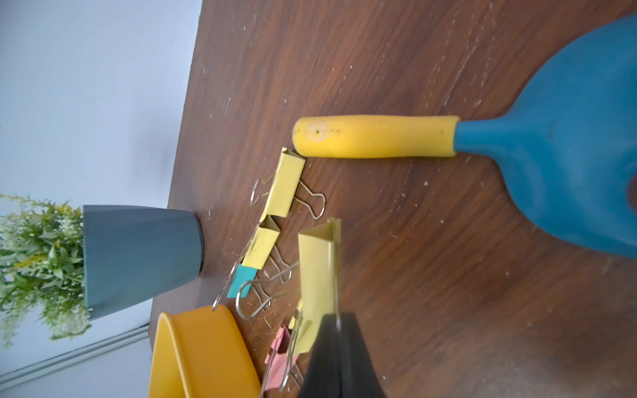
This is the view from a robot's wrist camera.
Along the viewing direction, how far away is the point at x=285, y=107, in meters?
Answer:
0.202 meters
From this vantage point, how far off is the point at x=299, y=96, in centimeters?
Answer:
18.9 centimeters
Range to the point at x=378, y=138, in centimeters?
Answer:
11.6 centimeters
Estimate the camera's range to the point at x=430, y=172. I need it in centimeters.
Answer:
11.7 centimeters
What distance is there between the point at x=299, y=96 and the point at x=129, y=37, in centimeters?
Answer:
32.9 centimeters
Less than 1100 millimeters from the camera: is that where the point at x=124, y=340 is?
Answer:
yes
